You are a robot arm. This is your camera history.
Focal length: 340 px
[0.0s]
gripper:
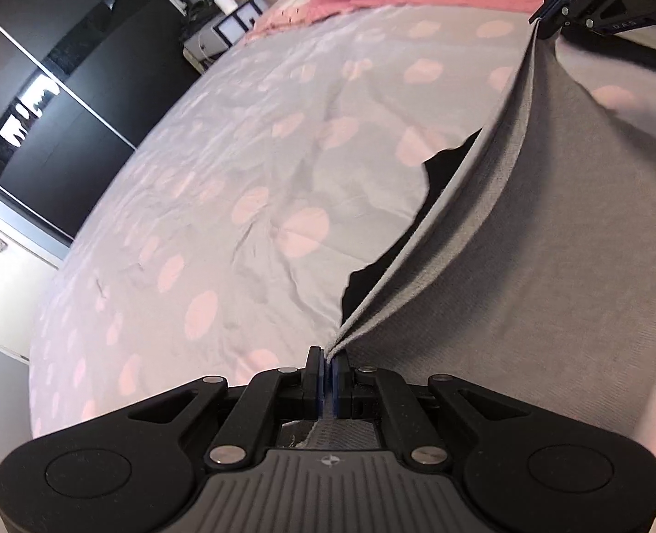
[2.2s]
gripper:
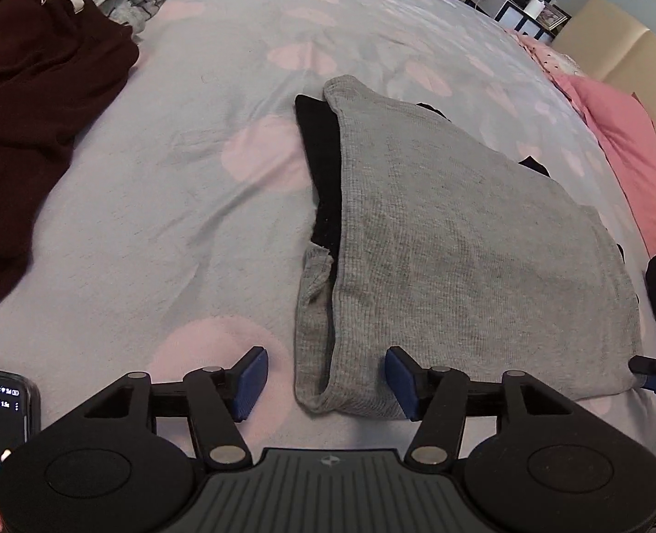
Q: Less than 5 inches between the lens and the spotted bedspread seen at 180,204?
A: no
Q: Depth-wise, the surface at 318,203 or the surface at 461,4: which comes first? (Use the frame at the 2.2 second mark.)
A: the surface at 318,203
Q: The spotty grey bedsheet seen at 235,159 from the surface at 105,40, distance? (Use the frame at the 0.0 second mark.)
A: approx. 76.5 inches
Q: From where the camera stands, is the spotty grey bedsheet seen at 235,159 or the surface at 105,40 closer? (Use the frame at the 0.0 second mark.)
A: the spotty grey bedsheet seen at 235,159
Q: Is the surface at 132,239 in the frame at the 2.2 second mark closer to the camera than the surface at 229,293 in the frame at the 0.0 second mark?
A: yes
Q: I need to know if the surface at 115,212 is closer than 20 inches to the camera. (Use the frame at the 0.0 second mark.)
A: no
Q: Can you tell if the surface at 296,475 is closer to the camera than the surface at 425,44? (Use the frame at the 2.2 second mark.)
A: yes
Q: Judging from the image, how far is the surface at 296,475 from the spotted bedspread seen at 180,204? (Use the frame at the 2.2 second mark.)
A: approx. 6.4 inches
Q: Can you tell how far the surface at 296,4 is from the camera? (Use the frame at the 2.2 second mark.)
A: approx. 15.3 inches
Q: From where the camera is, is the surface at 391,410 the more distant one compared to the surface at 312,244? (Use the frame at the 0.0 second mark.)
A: no
